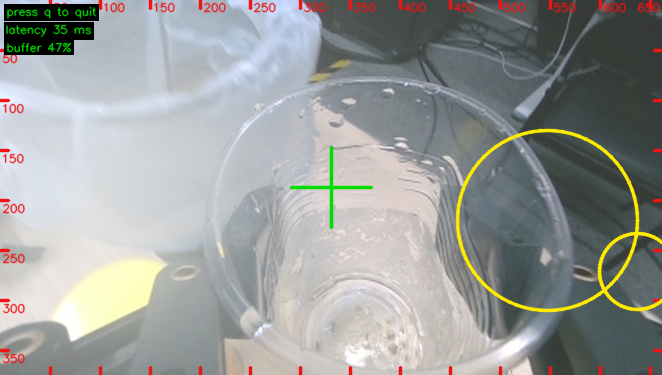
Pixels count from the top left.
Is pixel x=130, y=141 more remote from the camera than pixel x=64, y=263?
nope
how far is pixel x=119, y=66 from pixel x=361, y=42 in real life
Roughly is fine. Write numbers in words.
one hundred sixty-one centimetres
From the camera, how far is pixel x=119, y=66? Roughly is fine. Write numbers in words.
thirty-six centimetres
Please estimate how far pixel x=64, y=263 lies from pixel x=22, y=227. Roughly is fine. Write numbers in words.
nine centimetres
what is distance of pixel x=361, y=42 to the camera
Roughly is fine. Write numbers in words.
one hundred seventy-nine centimetres
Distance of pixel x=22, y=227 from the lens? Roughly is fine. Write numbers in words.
forty-four centimetres
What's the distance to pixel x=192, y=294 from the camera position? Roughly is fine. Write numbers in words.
six centimetres
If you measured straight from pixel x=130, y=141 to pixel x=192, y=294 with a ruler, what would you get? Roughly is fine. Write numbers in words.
seventeen centimetres
